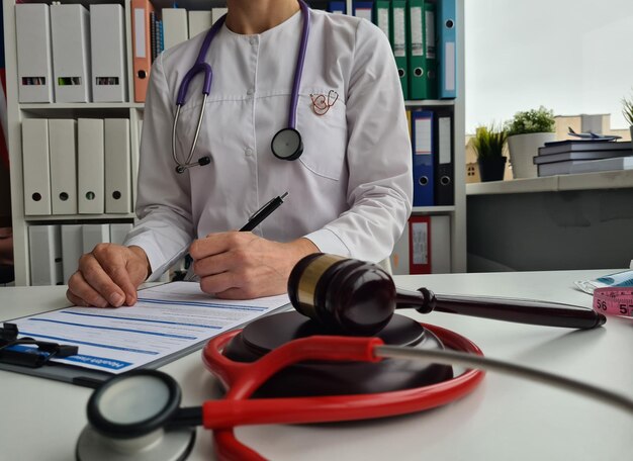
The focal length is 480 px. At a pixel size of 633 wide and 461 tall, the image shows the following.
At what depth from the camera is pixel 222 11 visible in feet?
5.81

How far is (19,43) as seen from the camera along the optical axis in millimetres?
1735

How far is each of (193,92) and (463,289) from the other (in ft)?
2.34

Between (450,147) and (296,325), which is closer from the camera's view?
(296,325)

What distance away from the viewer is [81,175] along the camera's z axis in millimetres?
1747

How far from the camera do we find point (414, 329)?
350 mm

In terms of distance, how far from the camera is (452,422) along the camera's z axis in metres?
0.27

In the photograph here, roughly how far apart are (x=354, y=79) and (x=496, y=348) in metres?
0.72

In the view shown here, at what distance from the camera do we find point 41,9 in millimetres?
1716

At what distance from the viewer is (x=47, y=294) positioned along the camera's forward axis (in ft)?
2.51

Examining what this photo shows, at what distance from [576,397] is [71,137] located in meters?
1.83

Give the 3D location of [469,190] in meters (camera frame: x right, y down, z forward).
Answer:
(0.60, -0.16, 1.89)

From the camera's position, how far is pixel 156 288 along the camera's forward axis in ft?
2.46

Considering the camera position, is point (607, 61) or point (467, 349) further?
point (607, 61)

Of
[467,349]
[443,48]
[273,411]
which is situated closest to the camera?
[273,411]

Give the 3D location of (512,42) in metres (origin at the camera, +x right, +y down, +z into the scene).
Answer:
(0.83, -0.79, 2.03)

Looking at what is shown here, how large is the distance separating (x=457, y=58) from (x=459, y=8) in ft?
0.60

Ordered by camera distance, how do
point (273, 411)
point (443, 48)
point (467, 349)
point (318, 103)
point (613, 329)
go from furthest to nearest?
point (443, 48) > point (318, 103) > point (613, 329) > point (467, 349) > point (273, 411)

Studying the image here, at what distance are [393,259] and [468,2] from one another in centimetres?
121

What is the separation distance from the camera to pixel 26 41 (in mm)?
1729

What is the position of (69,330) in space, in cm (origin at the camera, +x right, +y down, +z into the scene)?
(-25, 10, 48)

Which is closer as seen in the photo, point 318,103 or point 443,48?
point 318,103

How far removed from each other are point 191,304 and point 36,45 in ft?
5.29
